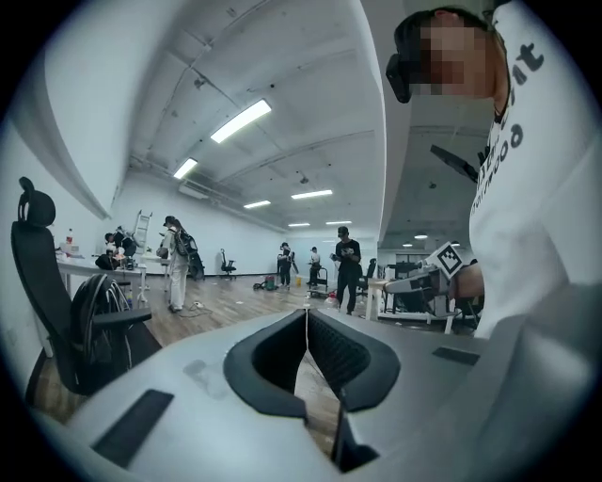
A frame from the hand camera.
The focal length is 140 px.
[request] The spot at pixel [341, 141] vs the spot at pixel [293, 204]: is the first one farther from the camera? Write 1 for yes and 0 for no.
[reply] 0
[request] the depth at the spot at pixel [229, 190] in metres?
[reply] It's roughly 4.82 m from the lens.
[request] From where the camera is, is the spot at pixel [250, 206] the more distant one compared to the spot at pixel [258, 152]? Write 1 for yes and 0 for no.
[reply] 1
